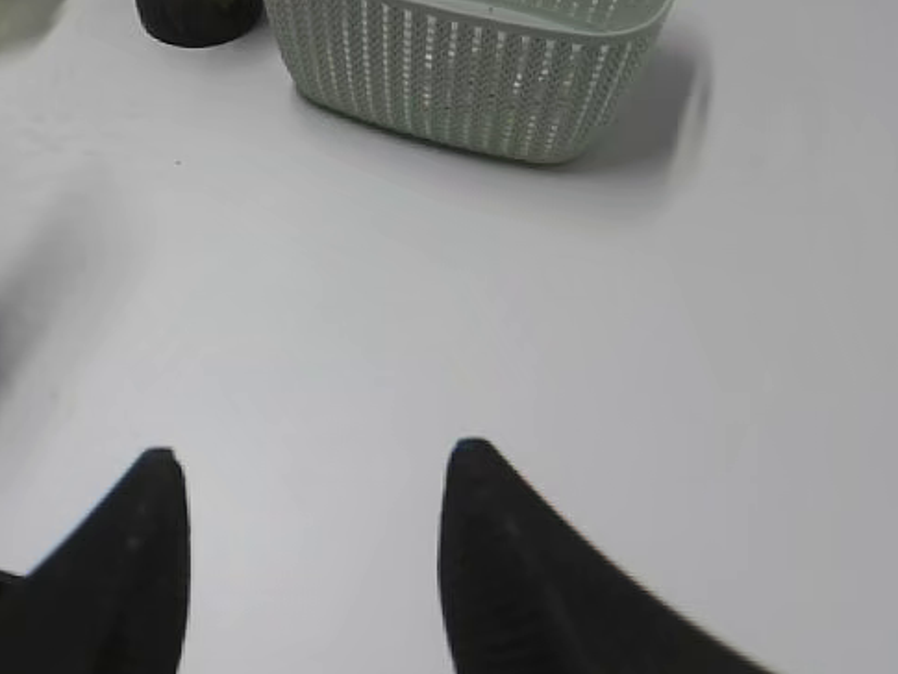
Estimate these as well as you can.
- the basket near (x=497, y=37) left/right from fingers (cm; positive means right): 8.4
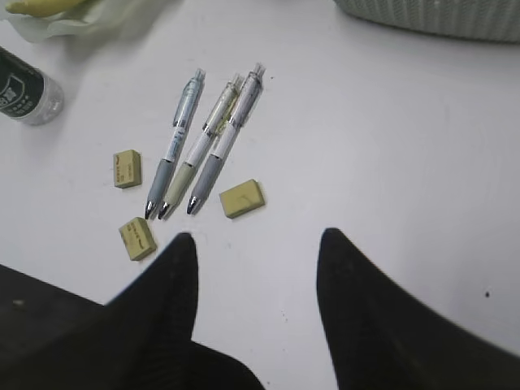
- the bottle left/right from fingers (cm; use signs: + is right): -20.8
